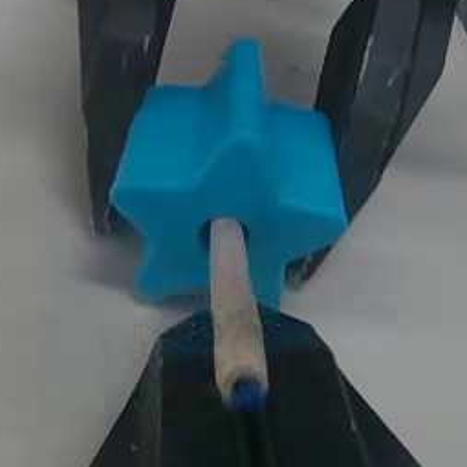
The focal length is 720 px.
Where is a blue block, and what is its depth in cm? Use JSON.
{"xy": [213, 151], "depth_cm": 9.6}
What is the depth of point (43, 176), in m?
0.13
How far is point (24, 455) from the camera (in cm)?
9.7
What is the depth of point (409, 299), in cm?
12.9
